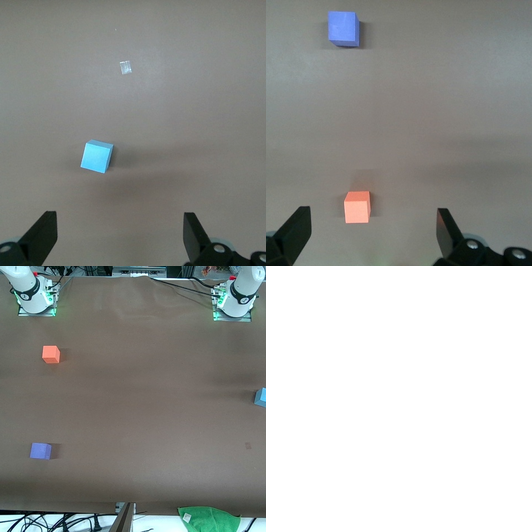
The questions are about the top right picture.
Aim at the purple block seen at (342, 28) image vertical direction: up
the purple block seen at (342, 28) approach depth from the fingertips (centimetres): 34.1
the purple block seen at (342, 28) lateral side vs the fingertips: left
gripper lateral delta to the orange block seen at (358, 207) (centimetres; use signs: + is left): +6.9
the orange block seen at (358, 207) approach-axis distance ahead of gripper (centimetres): 38.1
